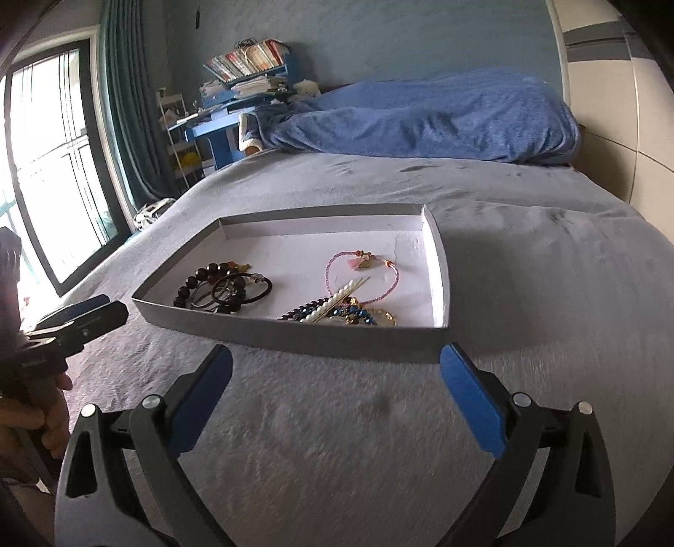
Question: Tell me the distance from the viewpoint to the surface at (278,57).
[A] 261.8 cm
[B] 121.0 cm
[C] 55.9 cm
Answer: [B]

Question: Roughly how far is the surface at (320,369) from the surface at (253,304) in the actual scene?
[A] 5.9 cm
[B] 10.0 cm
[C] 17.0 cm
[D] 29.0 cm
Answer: [B]

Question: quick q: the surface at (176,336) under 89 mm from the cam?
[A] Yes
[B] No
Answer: [B]

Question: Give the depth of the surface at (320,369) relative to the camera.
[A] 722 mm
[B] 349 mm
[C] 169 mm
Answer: [C]

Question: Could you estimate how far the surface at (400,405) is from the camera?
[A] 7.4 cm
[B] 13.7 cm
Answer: [B]

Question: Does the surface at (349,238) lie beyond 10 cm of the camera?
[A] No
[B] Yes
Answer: [B]

